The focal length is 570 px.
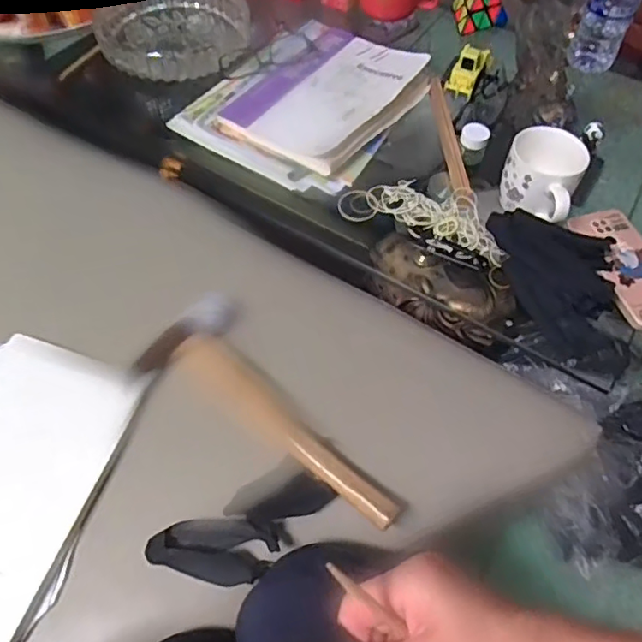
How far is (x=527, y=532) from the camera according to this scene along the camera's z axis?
0.877m

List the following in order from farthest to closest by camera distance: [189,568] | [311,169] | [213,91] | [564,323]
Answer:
[213,91]
[311,169]
[564,323]
[189,568]

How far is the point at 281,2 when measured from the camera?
992 millimetres

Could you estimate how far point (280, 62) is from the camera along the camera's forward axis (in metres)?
0.799

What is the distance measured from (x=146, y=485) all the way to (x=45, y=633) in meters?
0.136

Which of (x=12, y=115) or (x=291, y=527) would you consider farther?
(x=12, y=115)

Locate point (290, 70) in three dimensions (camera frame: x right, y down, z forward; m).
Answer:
(-0.042, -0.344, 0.787)

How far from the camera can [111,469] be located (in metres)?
0.535

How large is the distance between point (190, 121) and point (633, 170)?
1.147 metres

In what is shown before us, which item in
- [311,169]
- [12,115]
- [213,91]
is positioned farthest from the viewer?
[12,115]

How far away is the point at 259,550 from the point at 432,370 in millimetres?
263

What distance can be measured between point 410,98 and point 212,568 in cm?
62.8

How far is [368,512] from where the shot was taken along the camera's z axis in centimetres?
50.9

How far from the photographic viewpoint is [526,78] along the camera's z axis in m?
1.146

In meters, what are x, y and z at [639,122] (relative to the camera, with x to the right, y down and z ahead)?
(0.845, -0.525, 1.519)

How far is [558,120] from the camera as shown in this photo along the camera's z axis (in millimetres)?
1114

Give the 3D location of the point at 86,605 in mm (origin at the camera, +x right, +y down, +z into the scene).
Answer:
(-198, 241, 485)

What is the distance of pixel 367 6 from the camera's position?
89.6 centimetres

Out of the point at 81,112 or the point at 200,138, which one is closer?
the point at 200,138

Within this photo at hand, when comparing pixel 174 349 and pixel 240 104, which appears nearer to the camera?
pixel 174 349

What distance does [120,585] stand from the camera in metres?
0.493

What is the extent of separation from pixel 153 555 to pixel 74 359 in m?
0.239

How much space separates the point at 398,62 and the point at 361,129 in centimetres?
15.9
